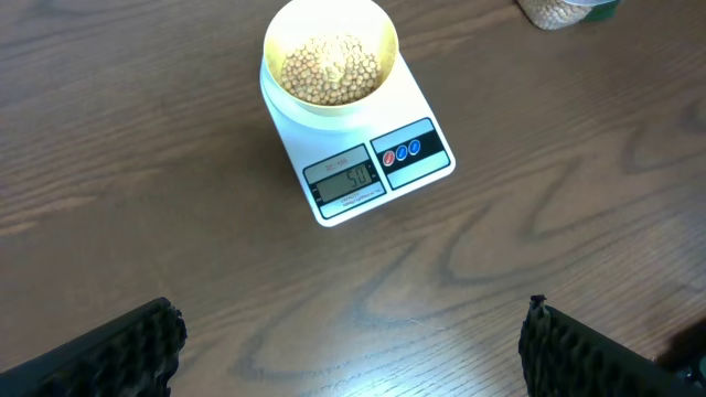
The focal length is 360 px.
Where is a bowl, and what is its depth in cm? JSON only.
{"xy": [307, 20], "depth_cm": 34.3}
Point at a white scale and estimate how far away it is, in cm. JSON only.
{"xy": [371, 153], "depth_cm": 35.6}
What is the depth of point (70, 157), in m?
0.371
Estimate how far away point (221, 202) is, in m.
0.362
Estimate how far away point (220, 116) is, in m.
0.385
